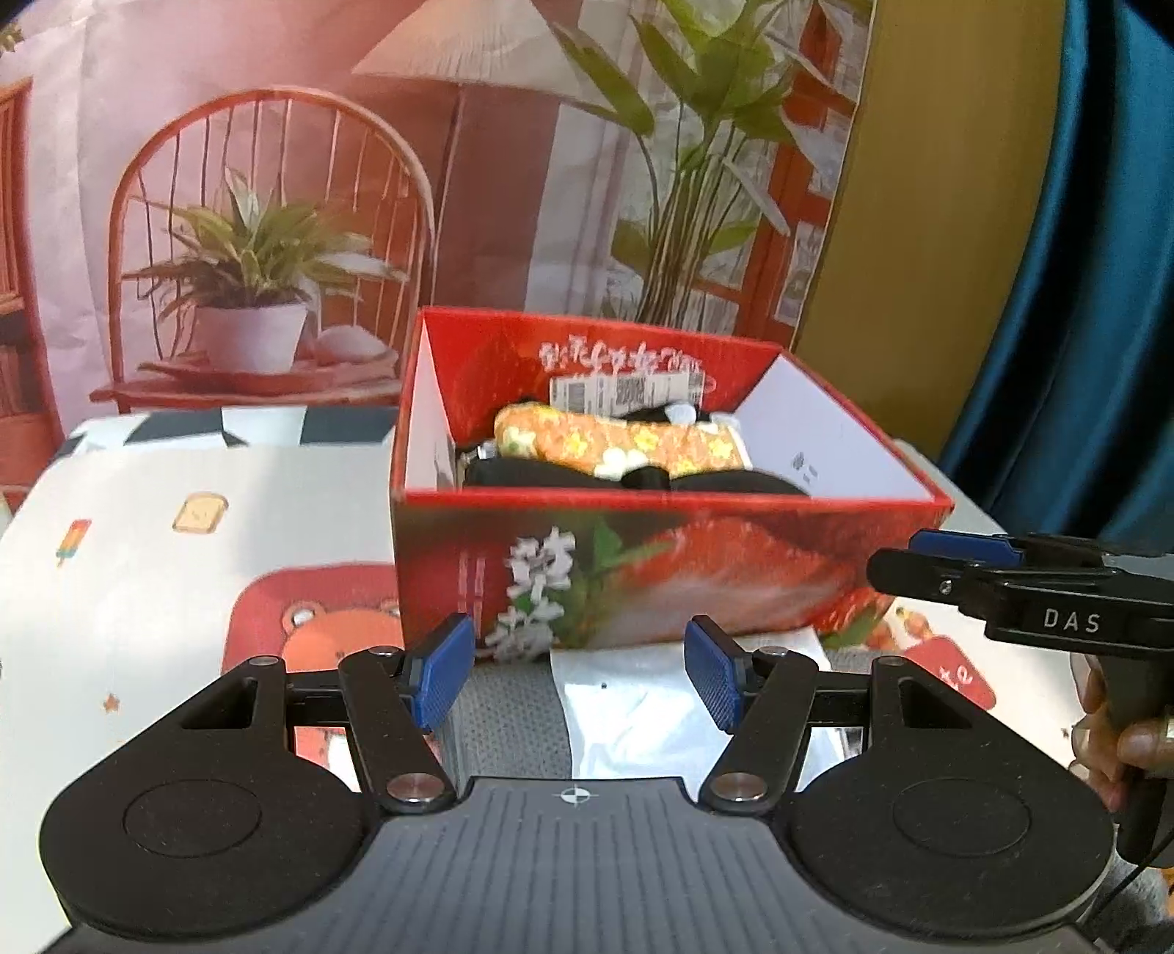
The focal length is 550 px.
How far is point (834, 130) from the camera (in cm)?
53.1
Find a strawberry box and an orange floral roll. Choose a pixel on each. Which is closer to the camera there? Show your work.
Strawberry box: at (548, 568), depth ≈ 22.3 cm
Orange floral roll: at (605, 448), depth ≈ 33.9 cm
Comparison: 22.3 < 33.9
Answer: strawberry box
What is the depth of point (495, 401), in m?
0.406
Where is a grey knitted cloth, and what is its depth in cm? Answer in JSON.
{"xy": [503, 726], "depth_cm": 22.4}
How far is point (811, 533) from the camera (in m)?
0.243
